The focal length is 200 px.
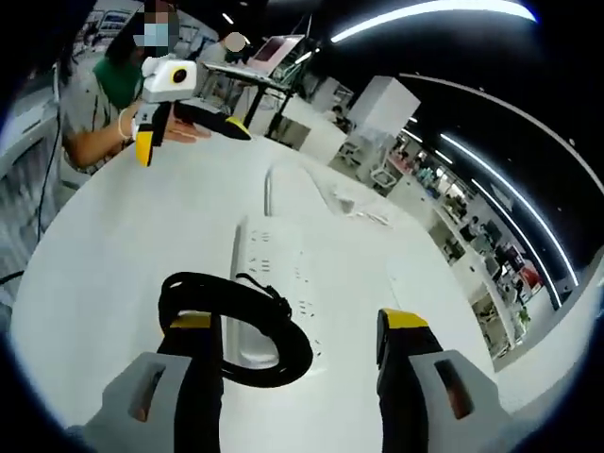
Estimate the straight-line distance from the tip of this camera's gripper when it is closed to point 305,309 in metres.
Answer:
0.08

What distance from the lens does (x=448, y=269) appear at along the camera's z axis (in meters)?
0.69

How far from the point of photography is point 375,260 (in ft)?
1.33

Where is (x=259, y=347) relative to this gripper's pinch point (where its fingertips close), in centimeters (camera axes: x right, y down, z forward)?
(-3.7, 2.1, -2.1)

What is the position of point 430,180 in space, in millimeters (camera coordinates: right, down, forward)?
(2794, -977, 3536)

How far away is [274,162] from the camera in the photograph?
1.678 feet

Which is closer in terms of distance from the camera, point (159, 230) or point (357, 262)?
point (159, 230)

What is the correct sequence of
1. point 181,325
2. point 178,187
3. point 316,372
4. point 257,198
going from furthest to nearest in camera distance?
point 257,198, point 178,187, point 316,372, point 181,325

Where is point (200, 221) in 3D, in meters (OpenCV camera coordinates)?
(-0.138, -0.007, 0.254)

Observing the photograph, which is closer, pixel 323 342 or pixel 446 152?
pixel 323 342

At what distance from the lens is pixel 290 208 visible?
1.263 ft

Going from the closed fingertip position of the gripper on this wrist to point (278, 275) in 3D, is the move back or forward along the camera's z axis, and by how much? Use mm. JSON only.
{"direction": "forward", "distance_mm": 88}

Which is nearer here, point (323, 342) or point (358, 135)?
point (323, 342)

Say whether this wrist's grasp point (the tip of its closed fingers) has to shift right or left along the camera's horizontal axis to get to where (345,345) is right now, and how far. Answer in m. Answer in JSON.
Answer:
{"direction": "right", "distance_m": 0.047}

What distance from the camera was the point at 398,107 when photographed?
361.0 cm

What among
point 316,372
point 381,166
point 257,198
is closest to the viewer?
point 316,372

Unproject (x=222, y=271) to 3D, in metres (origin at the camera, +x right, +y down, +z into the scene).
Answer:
(-0.091, 0.053, 0.218)

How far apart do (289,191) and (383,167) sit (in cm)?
306.7

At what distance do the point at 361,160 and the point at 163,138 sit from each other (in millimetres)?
4023

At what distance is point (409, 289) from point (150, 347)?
1.559 ft

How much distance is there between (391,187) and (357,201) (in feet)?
9.40

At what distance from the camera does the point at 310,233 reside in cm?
35.9

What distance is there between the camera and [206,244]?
233 millimetres

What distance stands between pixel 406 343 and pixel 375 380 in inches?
7.94

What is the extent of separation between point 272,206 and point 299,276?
0.16m

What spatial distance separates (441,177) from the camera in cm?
389.2

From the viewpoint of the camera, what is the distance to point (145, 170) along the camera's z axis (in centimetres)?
25.7
